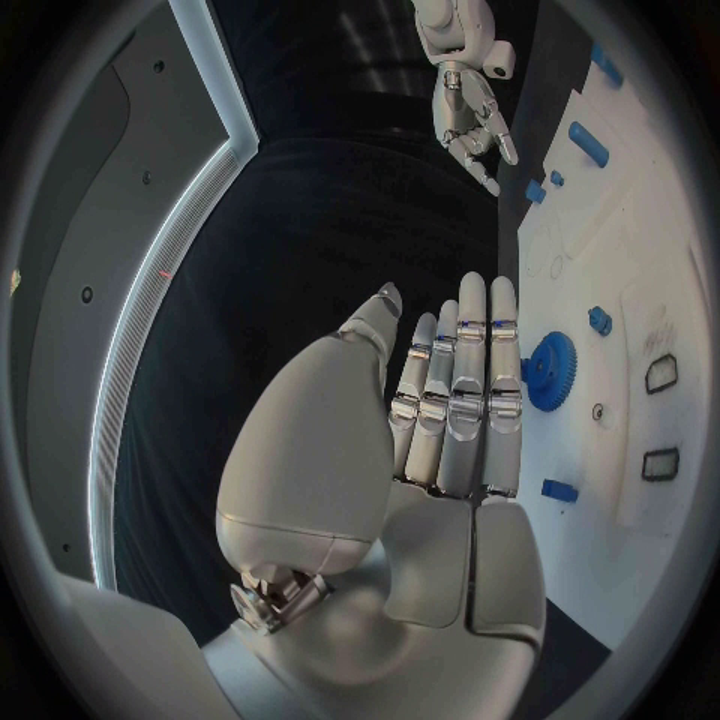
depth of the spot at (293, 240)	74.4 centimeters.
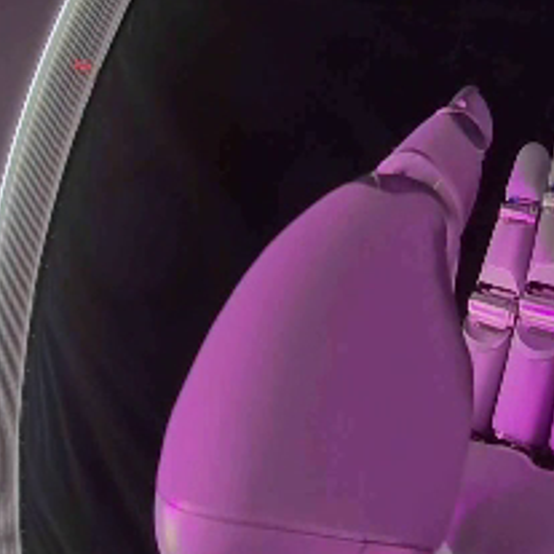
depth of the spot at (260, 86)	74.6 centimeters.
